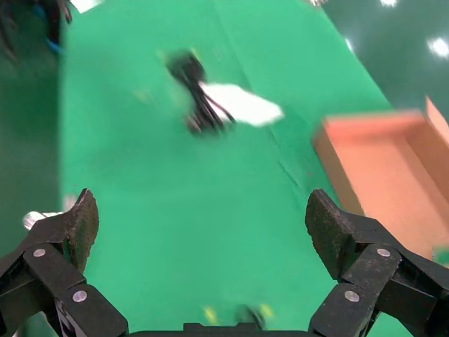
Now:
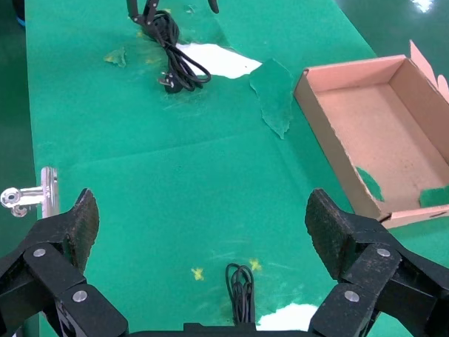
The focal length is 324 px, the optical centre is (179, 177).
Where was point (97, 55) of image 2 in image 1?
[126, 91]
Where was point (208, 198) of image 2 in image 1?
[223, 239]
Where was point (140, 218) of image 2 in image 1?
[157, 253]
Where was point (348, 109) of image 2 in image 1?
[364, 162]
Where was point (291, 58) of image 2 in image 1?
[311, 108]
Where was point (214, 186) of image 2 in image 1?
[230, 227]
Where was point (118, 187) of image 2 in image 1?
[138, 220]
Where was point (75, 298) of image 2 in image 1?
on the gripper
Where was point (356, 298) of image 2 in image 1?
on the gripper
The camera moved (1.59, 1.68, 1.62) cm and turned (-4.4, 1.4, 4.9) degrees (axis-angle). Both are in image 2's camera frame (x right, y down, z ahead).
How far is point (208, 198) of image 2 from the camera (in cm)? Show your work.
Match in image 1: (223, 239)
Lens distortion: small
With the camera's turn undone = (223, 239) rotated by (4.4, -1.4, -4.9) degrees = (219, 210)
Shift in y = 210 - 198 = 12 px
Pixels from centre = 210 - 177 = 33 px
Depth = (focal length * move down - pixels from centre * move ahead) / shift = (324 * 1.68 - 33 * 1.62) / 12 = (544.32 - 53.46) / 12 = 490.86 / 12 = 40.9 cm
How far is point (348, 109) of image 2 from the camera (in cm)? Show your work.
Match in image 1: (364, 162)
Lens distortion: small
With the camera's turn undone = (364, 162) rotated by (4.4, -1.4, -4.9) degrees = (352, 122)
Shift in y = 122 - 109 = 13 px
Pixels from centre = 122 - 177 = -55 px
Depth = (focal length * move down - pixels from centre * move ahead) / shift = (324 * 1.68 - (-55) * 1.62) / 13 = (544.32 - (-89.1)) / 13 = 633.42 / 13 = 48.7 cm
